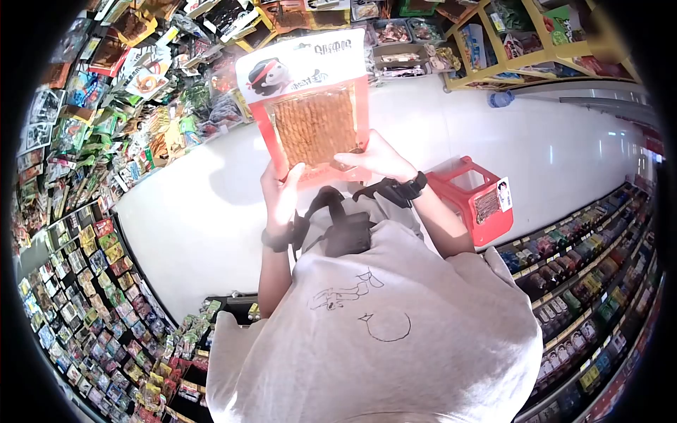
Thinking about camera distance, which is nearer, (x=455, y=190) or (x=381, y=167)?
(x=381, y=167)

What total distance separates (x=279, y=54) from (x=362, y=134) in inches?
7.46

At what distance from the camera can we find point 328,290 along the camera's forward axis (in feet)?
0.926

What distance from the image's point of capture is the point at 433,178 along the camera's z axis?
49.22 inches

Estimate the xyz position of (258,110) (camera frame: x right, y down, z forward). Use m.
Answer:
(-0.122, -0.154, 0.274)

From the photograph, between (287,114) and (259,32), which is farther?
(259,32)

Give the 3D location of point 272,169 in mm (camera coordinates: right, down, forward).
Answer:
(-115, -76, 343)

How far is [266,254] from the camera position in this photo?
1.291ft

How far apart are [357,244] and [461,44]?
3.737 feet

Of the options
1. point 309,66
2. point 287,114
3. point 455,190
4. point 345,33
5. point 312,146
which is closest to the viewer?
point 345,33

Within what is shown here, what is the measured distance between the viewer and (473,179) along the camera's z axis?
1.253 metres

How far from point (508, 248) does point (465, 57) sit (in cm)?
143.5

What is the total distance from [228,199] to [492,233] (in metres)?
1.723

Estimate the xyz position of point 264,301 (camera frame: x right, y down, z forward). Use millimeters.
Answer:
(-161, 179, 406)

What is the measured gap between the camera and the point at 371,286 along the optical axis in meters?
0.285

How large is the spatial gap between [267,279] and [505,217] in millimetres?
1135

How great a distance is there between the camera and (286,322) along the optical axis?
0.272 m

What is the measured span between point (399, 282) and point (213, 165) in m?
1.585

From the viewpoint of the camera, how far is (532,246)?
1.186 meters

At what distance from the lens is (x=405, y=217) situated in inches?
18.57

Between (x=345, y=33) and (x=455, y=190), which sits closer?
(x=345, y=33)

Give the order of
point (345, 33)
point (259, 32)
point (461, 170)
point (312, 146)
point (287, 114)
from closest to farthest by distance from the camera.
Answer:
1. point (345, 33)
2. point (287, 114)
3. point (312, 146)
4. point (259, 32)
5. point (461, 170)

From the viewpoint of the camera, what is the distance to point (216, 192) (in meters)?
1.472
